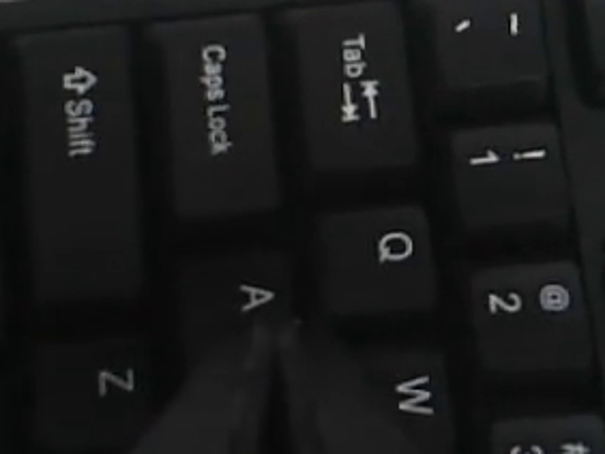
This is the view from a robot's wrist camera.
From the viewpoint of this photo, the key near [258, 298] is 13.9 cm away.
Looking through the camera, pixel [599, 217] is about 14.2 cm away.
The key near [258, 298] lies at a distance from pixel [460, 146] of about 3.4 cm.
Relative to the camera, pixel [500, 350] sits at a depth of 13.8 cm.
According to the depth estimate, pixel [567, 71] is 14.5 cm from the camera.
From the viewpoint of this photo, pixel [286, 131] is 14.3 cm away.
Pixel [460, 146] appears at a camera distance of 14.2 cm.
